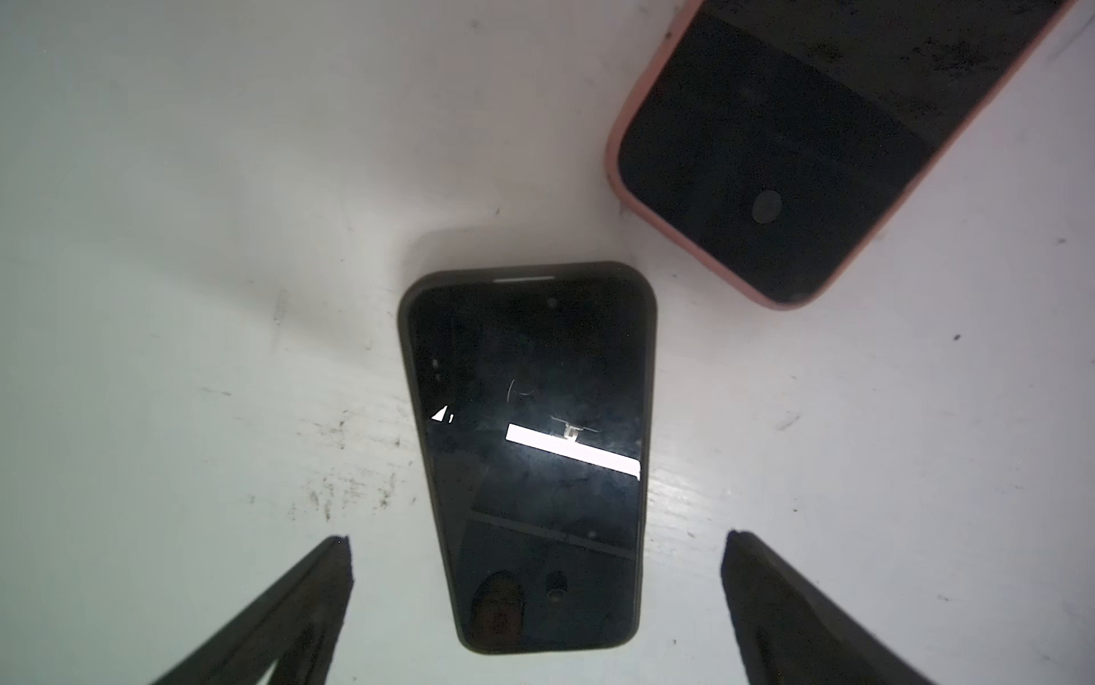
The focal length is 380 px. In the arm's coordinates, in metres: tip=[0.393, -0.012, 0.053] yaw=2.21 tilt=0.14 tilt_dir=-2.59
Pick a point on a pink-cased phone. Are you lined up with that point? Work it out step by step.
Pink-cased phone: pixel (830, 136)
Spot straight below the gripper: (539, 461)
Error right in the image: about 0.074 m
Error up in the image: about 0.092 m
Image right, in the arm's axes = (cos(yaw), sin(yaw)) = (cos(2.21), sin(2.21)) = (-0.597, 0.803)
Image up, in the arm's axes = (-sin(yaw), cos(yaw)) = (-0.803, -0.597)
Move = error right * image right + error up * image up = 0.074 * (-0.597, 0.803) + 0.092 * (-0.803, -0.597) = (-0.118, 0.004) m
Goal = tip + move = (0.393, -0.012) + (-0.118, 0.004) = (0.275, -0.008) m
Length of the move = sqrt((-0.118)^2 + 0.004^2) = 0.118 m
Lined up (within 0.02 m)? 0.118 >= 0.02, so no
